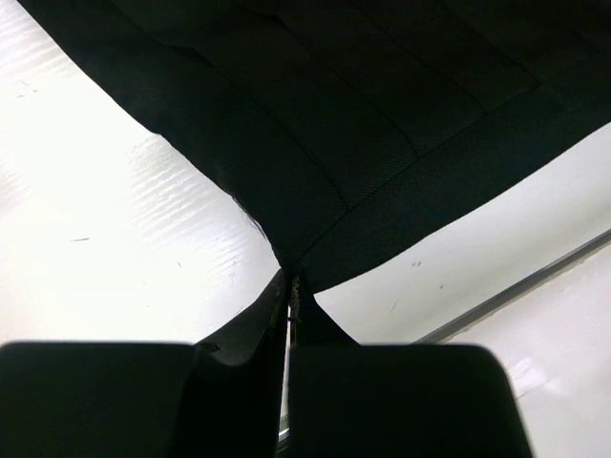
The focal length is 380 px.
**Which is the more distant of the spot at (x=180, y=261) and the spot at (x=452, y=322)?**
spot at (x=452, y=322)

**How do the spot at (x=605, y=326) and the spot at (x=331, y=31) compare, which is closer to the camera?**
spot at (x=331, y=31)

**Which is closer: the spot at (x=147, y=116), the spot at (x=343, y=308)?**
spot at (x=147, y=116)

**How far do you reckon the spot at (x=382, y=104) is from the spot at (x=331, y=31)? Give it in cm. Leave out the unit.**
6.5

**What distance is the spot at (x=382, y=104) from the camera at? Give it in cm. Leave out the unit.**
21.2

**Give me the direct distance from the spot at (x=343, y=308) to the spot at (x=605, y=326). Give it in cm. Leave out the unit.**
32.8

